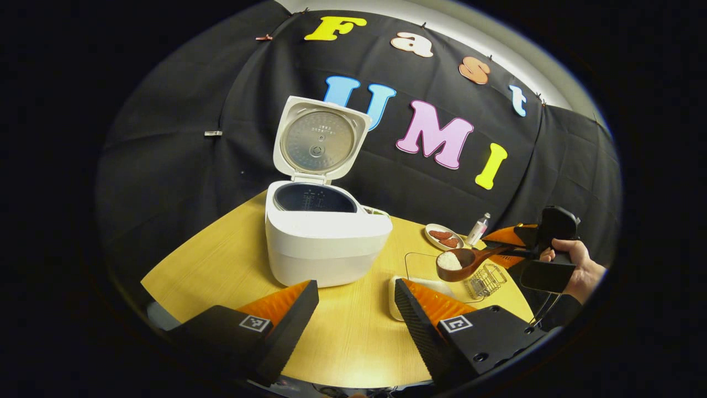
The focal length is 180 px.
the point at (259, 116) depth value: 67.7 cm.
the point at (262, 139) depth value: 72.6 cm.
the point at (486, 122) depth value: 65.9 cm.
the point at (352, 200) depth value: 46.0 cm.
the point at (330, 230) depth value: 25.2 cm.
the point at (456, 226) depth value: 90.7 cm.
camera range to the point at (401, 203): 86.4 cm.
